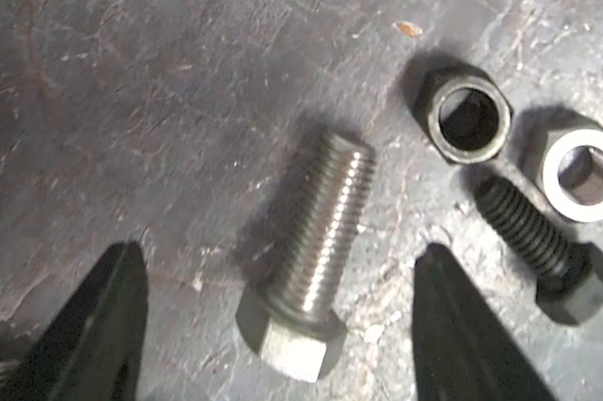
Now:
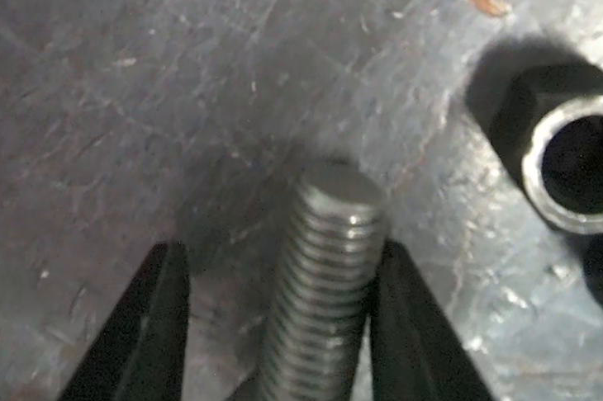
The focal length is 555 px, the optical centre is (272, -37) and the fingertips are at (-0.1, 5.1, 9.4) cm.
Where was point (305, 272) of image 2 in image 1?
[325, 187]
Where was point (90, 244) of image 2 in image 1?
[154, 195]
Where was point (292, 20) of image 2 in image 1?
[291, 39]
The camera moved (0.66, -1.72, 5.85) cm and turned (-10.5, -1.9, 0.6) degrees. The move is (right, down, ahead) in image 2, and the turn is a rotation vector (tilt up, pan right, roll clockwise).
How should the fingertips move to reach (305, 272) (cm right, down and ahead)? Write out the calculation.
Match in image 1: (325, 187)
Lens distortion: small
With the camera's turn undone = (325, 187) rotated by (10.5, 1.9, -0.6) degrees = (342, 76)
Parallax in y = 76 - 272 = -196 px
Pixels from centre = 76 - (-37) = 113 px
Depth = (focal length * move down - pixels from centre * move ahead) / parallax = (555 * (-1.72) - 113 * 5.85) / (-196) = (-954.6 - 661.05) / (-196) = -1615.65 / (-196) = 8.2 cm
Right of the camera ≈ 0.5 cm
Down from the camera ≈ 4.3 cm
From the fingertips = (right, down, depth) - fingertips = (0.5, 4.3, 8.2) - (-0.1, 5.1, 9.4) = (0.6, -0.8, -1.2) cm
Would closing now pinch that exact spot? maybe
